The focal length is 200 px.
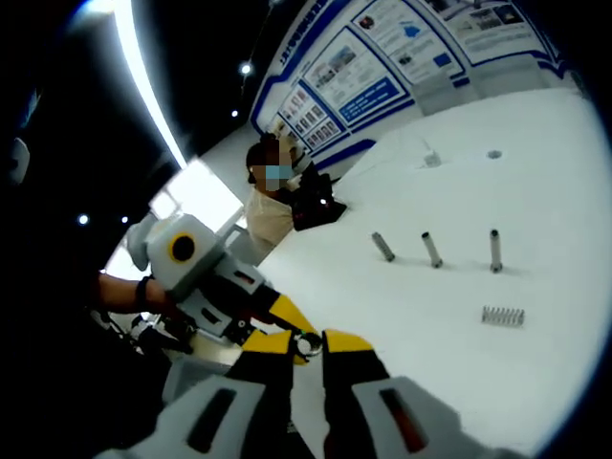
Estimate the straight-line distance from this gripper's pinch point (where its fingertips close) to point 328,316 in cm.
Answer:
20.5

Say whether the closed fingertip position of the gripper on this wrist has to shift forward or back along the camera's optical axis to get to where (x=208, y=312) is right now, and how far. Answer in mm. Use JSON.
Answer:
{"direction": "forward", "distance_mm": 28}

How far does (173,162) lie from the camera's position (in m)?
3.548

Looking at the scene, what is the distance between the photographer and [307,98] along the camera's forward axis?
252.5 centimetres

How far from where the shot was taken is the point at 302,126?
10.408 ft

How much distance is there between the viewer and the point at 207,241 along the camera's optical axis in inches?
6.67

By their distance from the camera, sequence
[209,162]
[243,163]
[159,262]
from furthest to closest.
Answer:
[243,163]
[209,162]
[159,262]

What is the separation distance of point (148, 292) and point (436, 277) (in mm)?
389

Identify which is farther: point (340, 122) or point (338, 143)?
point (338, 143)

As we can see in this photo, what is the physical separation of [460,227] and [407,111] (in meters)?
2.232

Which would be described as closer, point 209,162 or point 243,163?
point 209,162

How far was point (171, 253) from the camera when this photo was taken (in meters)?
0.139

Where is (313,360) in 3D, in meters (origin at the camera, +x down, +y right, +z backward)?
(0.183, 0.006, -0.258)

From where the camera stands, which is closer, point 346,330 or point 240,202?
point 346,330

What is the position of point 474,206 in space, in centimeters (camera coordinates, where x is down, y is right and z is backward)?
(-5.1, 27.1, -24.4)

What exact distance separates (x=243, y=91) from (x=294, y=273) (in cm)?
429.5

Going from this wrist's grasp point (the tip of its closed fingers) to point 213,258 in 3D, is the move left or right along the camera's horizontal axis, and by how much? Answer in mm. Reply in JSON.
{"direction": "left", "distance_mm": 99}

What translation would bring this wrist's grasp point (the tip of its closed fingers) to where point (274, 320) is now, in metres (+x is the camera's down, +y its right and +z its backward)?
(0.008, -0.033, -0.030)

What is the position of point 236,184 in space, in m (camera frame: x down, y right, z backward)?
(-1.188, -1.624, -4.190)

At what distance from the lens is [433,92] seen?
3.835ft

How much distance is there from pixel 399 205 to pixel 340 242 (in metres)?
0.162

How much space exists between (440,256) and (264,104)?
4126 millimetres

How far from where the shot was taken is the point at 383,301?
0.855ft

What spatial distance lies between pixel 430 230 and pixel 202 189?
4505 millimetres

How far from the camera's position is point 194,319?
147 mm

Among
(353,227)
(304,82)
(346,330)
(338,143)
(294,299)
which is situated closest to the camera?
(346,330)

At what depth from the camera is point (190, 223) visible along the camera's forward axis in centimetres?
15.3
